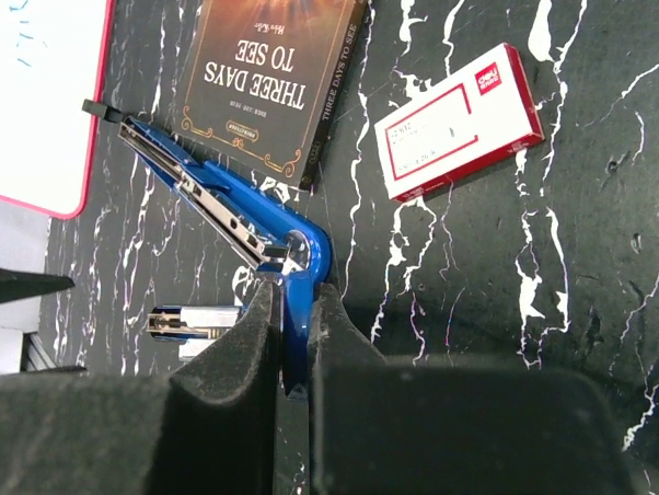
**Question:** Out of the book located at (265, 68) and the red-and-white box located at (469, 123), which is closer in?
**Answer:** the red-and-white box

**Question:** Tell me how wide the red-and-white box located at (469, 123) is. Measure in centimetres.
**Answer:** 4 centimetres

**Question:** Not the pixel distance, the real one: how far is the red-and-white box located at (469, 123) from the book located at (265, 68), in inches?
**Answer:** 6 inches

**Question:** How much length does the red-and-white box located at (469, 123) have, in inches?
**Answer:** 3 inches

